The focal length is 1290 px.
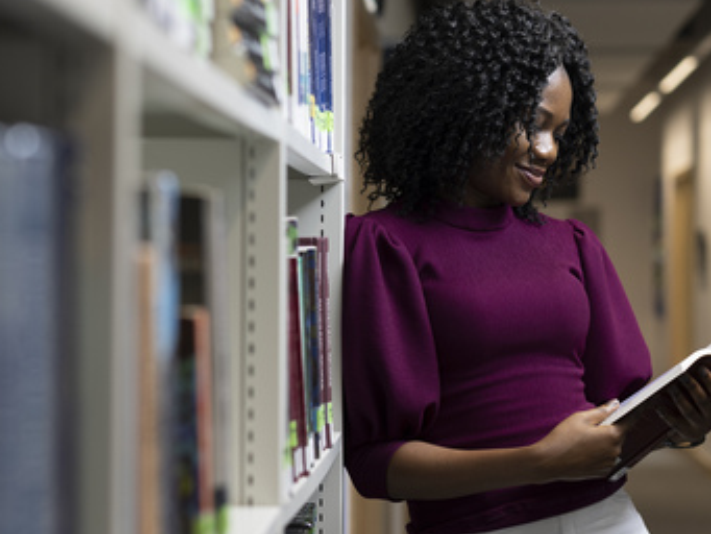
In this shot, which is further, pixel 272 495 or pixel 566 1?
pixel 566 1

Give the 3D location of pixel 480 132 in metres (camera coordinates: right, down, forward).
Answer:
(0.16, -0.18, 1.70)

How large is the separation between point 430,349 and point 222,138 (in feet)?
1.89

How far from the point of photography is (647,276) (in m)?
13.1

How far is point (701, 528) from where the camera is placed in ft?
23.1

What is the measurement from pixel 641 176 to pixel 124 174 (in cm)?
1271

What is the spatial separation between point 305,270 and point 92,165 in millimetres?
791

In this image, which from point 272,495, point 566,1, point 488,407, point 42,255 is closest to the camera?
point 42,255

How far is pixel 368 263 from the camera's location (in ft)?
5.42

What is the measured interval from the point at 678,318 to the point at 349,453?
10285 mm

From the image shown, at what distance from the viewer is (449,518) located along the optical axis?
165 centimetres

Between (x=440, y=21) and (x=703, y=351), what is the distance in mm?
576

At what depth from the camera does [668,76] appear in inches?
401

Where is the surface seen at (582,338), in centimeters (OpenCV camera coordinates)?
(31, 10, 177)

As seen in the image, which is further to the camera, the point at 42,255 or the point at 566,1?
the point at 566,1

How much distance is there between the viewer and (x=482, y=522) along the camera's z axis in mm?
1636

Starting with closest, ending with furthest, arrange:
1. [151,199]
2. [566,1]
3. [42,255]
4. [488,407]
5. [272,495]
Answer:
[42,255]
[151,199]
[272,495]
[488,407]
[566,1]

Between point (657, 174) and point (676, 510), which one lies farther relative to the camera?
point (657, 174)

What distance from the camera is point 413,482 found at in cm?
160

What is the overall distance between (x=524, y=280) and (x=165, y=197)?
39.6 inches

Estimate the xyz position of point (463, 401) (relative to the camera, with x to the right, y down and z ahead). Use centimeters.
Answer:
(14, 17, 167)

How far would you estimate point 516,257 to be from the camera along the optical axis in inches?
67.6

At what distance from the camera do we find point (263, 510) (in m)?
1.13
